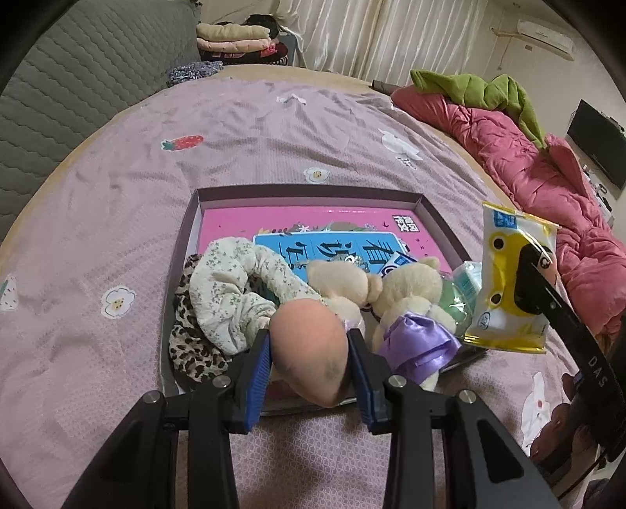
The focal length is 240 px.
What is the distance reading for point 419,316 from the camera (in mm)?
129

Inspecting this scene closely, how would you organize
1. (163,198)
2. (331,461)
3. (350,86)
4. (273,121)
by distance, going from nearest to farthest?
1. (331,461)
2. (163,198)
3. (273,121)
4. (350,86)

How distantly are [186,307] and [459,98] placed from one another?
1.072m

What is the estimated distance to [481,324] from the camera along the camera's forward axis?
0.474 feet

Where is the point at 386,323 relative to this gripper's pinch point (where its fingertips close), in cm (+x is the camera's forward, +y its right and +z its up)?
(1.8, 4.9, 0.2)

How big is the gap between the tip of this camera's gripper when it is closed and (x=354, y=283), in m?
0.058

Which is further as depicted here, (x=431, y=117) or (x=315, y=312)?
(x=431, y=117)

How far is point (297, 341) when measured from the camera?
0.101 m

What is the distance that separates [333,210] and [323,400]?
9.23 inches

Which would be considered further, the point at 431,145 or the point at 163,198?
the point at 431,145

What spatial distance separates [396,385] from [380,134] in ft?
1.697

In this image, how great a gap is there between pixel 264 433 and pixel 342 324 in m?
0.093

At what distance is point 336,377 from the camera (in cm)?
9.9

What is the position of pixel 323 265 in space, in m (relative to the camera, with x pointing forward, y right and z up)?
(0.185, 0.010, 0.007)

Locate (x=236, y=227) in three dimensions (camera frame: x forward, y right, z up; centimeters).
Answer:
(24.6, -7.9, 5.0)

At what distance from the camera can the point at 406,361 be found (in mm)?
114

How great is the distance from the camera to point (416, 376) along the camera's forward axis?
0.109 meters

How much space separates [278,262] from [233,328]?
0.212 feet

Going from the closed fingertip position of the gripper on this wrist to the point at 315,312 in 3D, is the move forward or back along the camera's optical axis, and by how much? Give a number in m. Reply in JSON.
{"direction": "back", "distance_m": 0.021}

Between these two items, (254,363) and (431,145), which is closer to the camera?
(254,363)

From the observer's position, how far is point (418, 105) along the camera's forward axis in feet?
2.347

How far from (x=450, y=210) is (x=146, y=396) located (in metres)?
0.422

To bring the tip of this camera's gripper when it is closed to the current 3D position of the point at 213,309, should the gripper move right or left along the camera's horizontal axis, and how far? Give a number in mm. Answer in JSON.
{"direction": "left", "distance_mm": 56}

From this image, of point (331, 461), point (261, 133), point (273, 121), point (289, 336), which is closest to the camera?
point (289, 336)

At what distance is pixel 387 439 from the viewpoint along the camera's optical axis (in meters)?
0.138

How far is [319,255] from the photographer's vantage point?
24.0 cm

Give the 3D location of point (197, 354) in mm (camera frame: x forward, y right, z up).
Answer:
(131, -70, -50)
